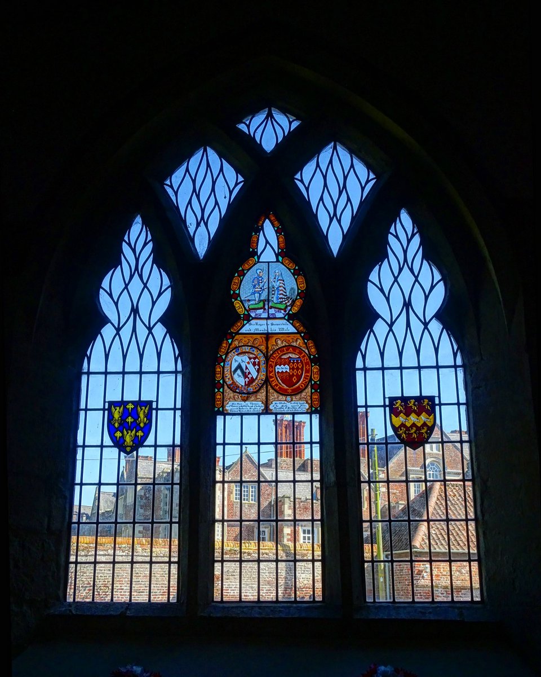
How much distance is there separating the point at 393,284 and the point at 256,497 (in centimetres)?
221

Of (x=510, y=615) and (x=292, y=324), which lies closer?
(x=510, y=615)

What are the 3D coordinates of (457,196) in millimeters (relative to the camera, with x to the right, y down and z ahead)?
(1545, -1168, 5879)

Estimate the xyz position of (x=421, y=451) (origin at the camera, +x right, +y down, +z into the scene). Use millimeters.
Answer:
(1250, 933, 5891)

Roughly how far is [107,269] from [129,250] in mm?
274

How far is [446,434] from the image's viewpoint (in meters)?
5.92

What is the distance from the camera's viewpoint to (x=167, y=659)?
16.3 feet

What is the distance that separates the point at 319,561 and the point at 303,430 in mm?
1060

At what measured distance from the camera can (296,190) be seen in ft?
21.6

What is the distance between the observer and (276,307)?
20.9ft

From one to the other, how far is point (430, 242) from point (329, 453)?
82.5 inches

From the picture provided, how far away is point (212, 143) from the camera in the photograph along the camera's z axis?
6.77 m

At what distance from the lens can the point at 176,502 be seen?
5871 millimetres

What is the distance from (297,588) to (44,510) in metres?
2.10

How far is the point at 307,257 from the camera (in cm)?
635

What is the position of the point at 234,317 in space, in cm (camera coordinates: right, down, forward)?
(-32, -19, 635)

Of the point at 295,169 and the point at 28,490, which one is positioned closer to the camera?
the point at 28,490

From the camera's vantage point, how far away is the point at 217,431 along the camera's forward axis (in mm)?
6039

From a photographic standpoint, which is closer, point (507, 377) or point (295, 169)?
point (507, 377)

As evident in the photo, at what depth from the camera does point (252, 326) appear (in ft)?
20.8

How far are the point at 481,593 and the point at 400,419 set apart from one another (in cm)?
146
